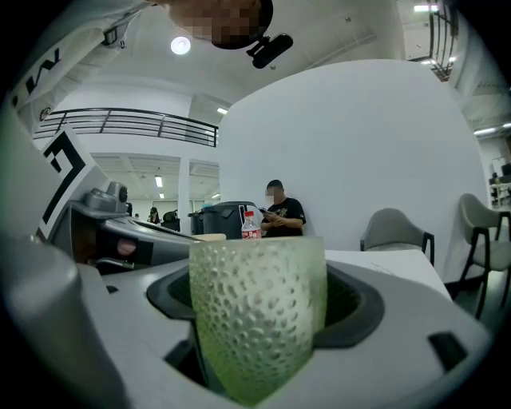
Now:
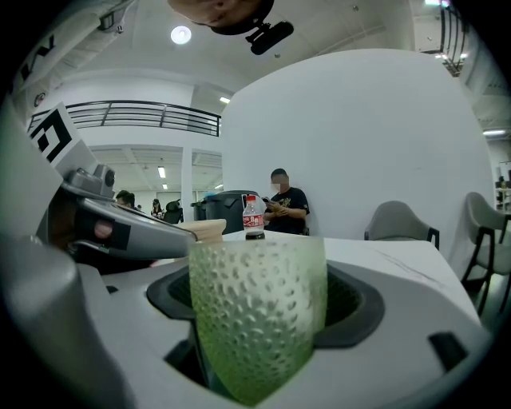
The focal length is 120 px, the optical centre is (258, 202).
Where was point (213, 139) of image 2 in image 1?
[210, 149]
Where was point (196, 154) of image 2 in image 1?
[194, 164]
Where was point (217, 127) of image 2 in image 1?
[214, 138]
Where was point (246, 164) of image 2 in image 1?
[243, 175]
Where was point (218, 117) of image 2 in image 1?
[215, 128]
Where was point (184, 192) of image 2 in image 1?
[180, 202]
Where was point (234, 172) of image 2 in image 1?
[231, 183]
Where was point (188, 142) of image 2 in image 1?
[185, 152]
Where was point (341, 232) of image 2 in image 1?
[337, 240]
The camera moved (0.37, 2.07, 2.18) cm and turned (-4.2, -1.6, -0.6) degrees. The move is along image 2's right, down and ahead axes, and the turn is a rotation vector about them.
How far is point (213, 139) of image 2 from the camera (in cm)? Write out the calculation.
In image 1: (210, 149)
Lens distortion: too large to triangulate
Depth ≈ 279.1 cm
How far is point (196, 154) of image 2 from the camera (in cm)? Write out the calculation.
In image 1: (194, 164)
Lens distortion: too large to triangulate
Depth ≈ 263.3 cm
